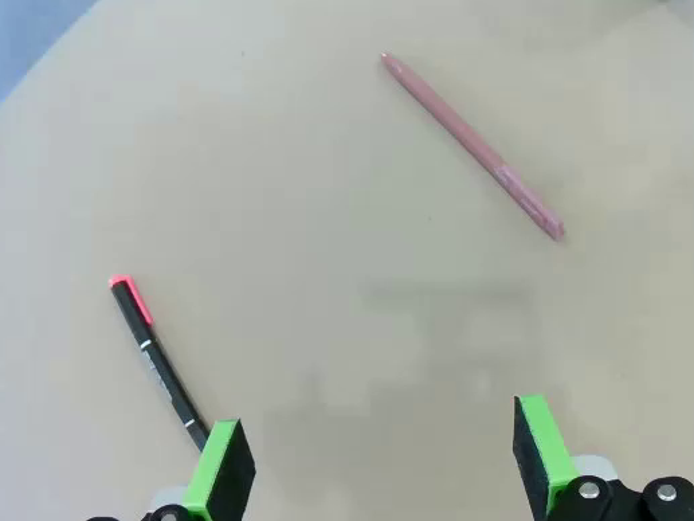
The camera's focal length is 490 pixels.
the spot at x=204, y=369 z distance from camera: 0.269 meters.
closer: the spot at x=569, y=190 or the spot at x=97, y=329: The spot at x=569, y=190.
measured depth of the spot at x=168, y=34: 0.312 meters.
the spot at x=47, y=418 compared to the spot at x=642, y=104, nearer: The spot at x=642, y=104.
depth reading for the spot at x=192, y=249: 0.281 meters.
